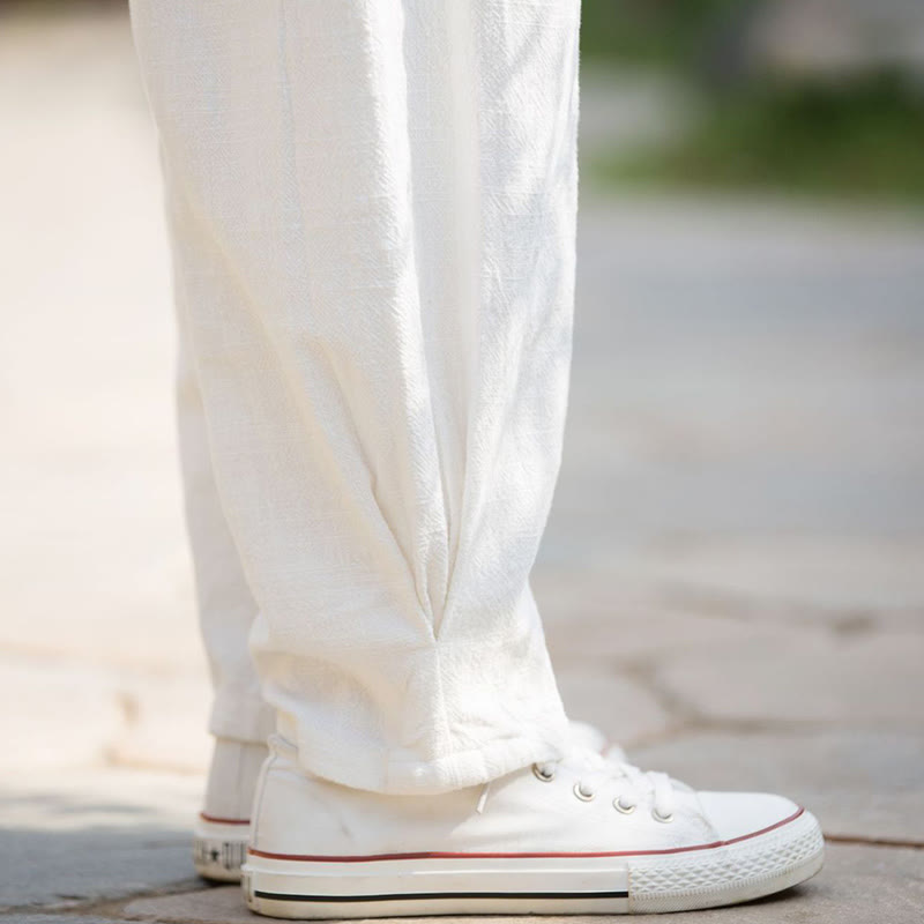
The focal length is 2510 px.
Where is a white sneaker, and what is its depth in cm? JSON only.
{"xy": [516, 844], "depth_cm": 116.6}
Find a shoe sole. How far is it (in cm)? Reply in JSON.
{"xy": [534, 879], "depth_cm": 116.7}
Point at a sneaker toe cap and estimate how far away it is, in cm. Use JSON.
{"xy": [745, 812], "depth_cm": 119.8}
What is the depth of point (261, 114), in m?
1.105
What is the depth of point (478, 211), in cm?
113.3
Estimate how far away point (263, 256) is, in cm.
111.4
